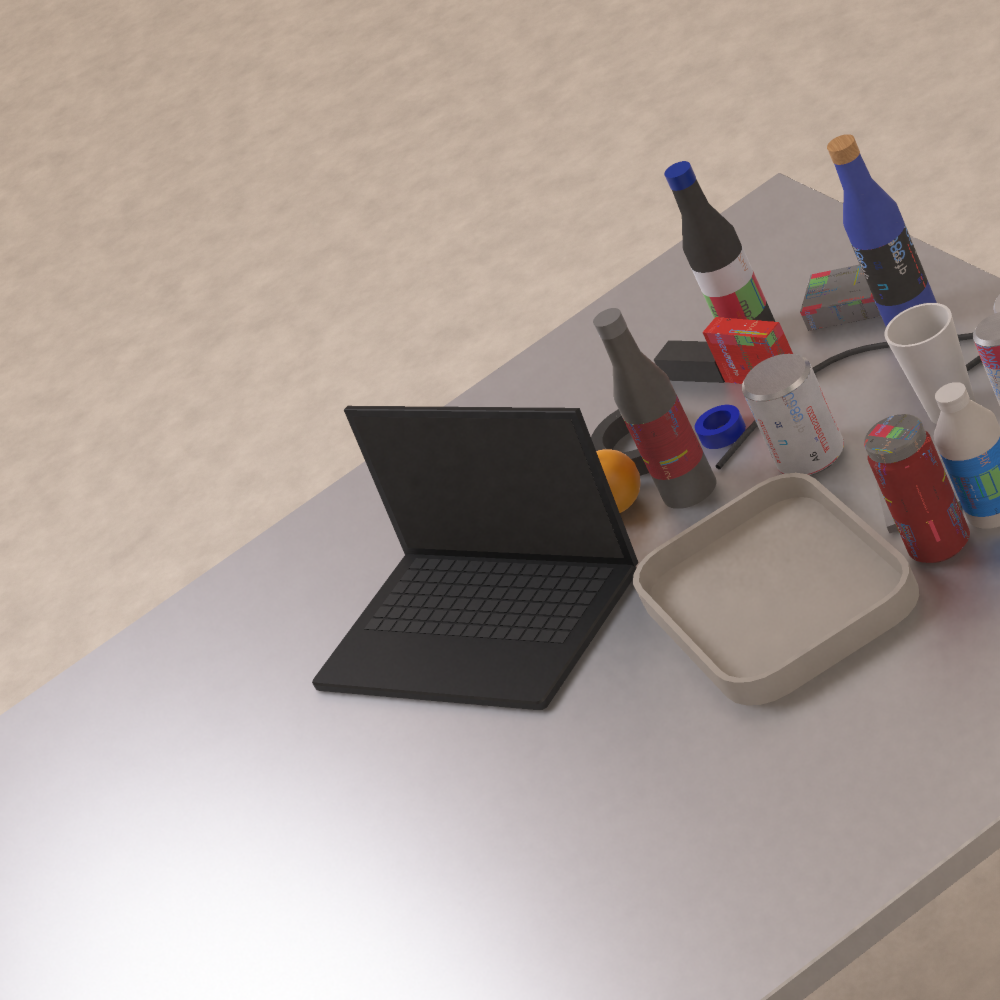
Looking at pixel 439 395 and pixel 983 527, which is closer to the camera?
pixel 983 527

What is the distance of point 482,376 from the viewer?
16.186 feet

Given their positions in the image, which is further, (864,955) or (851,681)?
(864,955)

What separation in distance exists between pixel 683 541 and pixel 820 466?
0.163 metres

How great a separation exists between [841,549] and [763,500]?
0.129 meters

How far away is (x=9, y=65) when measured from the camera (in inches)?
270.10

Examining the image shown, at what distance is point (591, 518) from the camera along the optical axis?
3.051m

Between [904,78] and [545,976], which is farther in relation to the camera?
[904,78]

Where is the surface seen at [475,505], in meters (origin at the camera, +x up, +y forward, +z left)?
(-0.006, 3.137, 0.026)

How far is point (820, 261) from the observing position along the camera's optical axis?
3387 mm

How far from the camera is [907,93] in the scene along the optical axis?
16.684ft

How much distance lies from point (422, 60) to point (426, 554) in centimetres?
290.3

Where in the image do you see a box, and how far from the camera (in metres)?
(743,345), 3.208 metres

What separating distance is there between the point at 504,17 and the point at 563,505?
10.070 ft

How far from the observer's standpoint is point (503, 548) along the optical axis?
315.2cm

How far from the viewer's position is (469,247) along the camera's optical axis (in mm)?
5294

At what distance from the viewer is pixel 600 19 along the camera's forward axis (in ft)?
18.998

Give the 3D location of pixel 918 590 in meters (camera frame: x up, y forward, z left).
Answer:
(-0.086, 2.855, -0.398)
